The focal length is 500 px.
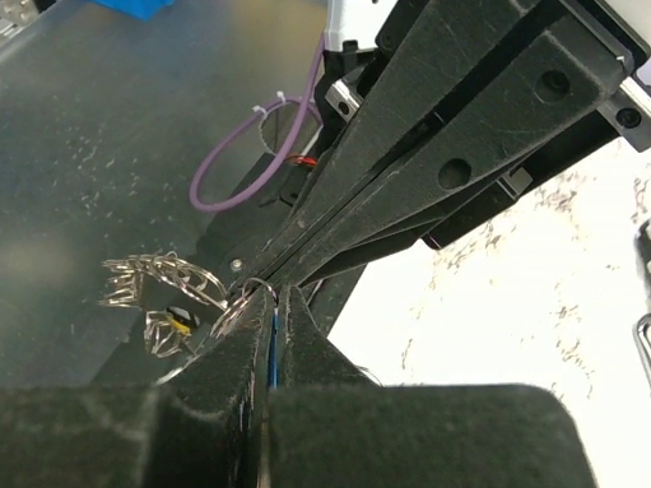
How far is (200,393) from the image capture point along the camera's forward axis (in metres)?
0.075

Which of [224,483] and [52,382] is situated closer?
[224,483]

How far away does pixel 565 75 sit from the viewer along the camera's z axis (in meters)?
0.118

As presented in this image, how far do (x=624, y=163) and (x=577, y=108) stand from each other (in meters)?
0.543

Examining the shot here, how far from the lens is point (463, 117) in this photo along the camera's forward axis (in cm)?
13.3

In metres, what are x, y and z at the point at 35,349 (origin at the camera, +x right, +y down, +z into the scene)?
(-0.252, 0.092, 0.420)

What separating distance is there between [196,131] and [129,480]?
1.827 feet

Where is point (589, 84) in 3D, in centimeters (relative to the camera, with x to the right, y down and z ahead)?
(6.0, -3.6, 11.5)

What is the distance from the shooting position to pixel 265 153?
54.5cm

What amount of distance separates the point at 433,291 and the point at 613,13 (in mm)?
374

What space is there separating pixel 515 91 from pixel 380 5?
0.321 metres

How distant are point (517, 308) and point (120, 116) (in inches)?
18.54

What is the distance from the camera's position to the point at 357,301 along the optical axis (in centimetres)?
47.0

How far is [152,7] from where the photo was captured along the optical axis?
635 millimetres

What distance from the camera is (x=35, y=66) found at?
0.588 metres

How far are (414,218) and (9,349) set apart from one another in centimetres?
40.4

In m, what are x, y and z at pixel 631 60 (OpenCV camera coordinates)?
(0.073, -0.044, 0.121)

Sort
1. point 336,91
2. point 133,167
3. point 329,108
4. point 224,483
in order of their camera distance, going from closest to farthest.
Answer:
1. point 224,483
2. point 336,91
3. point 329,108
4. point 133,167

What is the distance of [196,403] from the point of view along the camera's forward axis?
0.070 m

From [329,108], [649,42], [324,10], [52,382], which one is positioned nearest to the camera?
[649,42]

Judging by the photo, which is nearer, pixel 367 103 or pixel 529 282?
pixel 367 103

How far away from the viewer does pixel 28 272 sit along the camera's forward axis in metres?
0.454

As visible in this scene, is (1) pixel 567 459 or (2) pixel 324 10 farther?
(2) pixel 324 10
